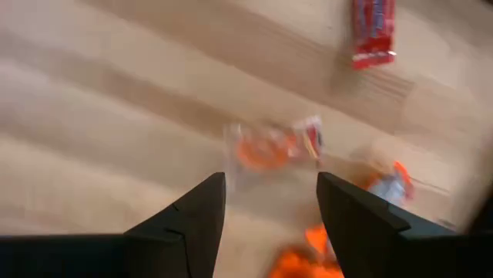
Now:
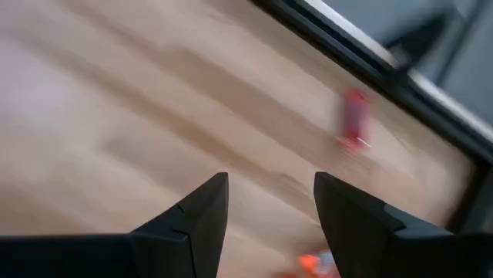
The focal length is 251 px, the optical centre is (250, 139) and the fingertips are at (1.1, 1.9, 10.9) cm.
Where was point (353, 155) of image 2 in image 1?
[378, 78]
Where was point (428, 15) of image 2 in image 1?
out of view
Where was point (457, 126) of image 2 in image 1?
out of view
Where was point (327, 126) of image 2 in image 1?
[336, 38]
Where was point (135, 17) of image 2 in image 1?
out of view
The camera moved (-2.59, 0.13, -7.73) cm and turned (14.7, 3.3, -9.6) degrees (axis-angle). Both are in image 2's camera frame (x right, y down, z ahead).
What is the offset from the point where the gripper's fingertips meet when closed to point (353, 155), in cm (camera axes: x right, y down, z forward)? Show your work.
In image 1: (378, 78)
Lens distortion: small
Corrected for the turn = (378, 78) rotated by (-14.7, -3.3, 9.6) degrees = (361, 164)
Shift in y = 164 - 155 = 9 px, too small to triangulate
Estimated depth ≈ 25.3 cm
Right of the camera = (x - centre x) * depth / focal length = (353 - 250) * 25.3 / 251 = 10.4 cm
Down from the camera = (y - centre y) * depth / focal length = (155 - 139) * 25.3 / 251 = 1.6 cm
Offset = (right, down, depth) - fingertips = (10.4, 1.6, 25.3) - (1.1, 1.9, 10.9) = (9.3, -0.3, 14.4) cm
Between the fingers? no
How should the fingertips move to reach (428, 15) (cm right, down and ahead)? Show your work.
In image 1: out of view, so can't triangulate
Estimated depth ≈ 24.1 cm
Right of the camera ≈ 17.3 cm
Down from the camera ≈ -12.1 cm
Offset = (right, down, depth) - fingertips = (17.3, -12.1, 24.1) - (1.1, 1.9, 10.9) = (16.2, -14.0, 13.2) cm
Between the fingers? no
